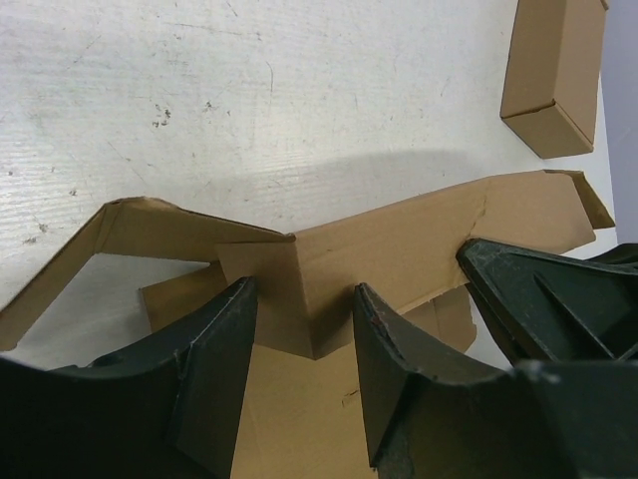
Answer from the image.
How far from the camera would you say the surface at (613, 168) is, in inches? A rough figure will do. 24in
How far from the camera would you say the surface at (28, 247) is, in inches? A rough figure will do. 6in
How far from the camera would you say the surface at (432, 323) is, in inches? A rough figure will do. 12in
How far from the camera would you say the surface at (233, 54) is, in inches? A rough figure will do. 9in
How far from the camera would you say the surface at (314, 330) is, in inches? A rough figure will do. 6in
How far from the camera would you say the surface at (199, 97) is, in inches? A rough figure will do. 8in
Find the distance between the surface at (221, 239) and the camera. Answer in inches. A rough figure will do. 6in
